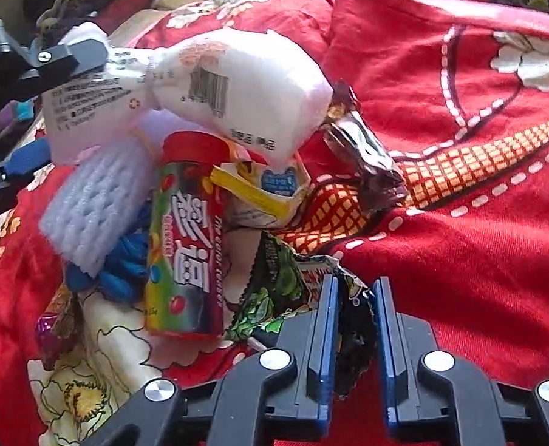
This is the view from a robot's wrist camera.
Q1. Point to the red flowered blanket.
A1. (511, 253)

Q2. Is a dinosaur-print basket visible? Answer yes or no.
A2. no

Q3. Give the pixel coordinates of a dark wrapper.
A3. (365, 156)

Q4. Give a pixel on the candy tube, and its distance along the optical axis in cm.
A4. (186, 241), 15.1 cm

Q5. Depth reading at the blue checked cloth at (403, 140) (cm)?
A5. blue checked cloth not visible

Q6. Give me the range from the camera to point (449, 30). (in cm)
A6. 19.1 cm

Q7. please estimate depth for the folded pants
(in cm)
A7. no folded pants visible

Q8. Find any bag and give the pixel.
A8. (237, 89)

